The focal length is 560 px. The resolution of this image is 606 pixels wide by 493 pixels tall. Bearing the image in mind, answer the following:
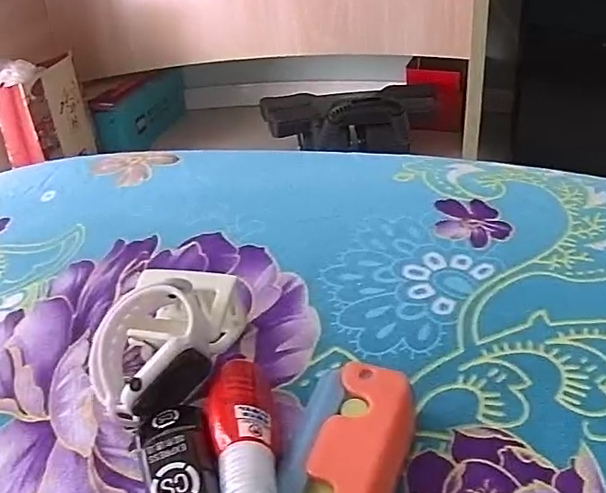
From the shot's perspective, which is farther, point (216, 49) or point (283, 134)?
point (216, 49)

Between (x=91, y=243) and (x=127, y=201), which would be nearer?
(x=91, y=243)

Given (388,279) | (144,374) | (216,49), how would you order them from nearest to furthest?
(144,374) < (388,279) < (216,49)

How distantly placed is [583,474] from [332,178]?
0.239m

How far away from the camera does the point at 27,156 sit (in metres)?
1.263

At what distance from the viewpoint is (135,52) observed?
1483 mm

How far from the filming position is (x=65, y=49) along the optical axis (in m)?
1.511

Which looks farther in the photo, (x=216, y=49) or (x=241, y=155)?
(x=216, y=49)

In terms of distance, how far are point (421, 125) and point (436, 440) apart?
1219 mm

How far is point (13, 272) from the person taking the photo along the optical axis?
13.07 inches

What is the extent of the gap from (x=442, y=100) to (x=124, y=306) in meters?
1.228

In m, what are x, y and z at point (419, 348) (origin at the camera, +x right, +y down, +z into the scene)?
(0.050, 0.044, 0.233)

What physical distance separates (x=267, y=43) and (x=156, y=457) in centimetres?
135.5

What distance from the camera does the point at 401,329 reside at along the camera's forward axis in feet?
0.797

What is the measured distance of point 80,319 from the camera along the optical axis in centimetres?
28.2

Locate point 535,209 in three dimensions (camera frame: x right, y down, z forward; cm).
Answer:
(13.2, -2.6, 30.3)

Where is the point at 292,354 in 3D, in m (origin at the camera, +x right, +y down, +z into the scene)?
(-0.005, 0.047, 0.243)

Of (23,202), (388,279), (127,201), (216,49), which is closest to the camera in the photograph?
(388,279)

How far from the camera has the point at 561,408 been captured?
20.0 centimetres

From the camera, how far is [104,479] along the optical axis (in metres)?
0.200

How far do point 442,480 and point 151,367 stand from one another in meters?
0.118

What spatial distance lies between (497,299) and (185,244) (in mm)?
178

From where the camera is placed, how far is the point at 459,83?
1.301 meters
